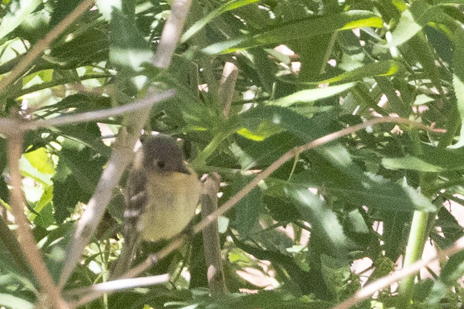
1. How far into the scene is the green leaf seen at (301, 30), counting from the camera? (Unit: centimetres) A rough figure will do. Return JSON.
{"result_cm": 86}
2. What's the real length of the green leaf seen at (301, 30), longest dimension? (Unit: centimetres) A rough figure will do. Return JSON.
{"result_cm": 13}
